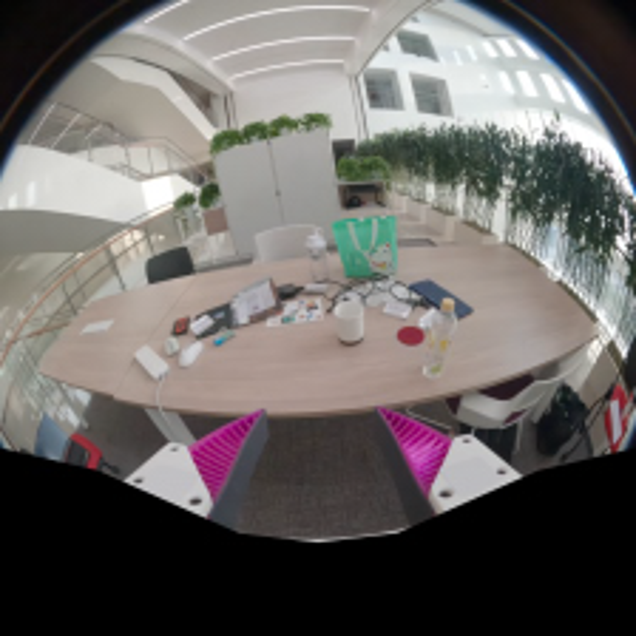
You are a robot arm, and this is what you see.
In reality, the green bag @ (364,248) is 256 mm wide.
Out of the green bag @ (364,248) and the white cup-like container @ (353,322), closest to the camera is the white cup-like container.
The real-world distance between the long oval wooden table @ (171,319) and the green bag @ (364,248) is approximately 946 mm.
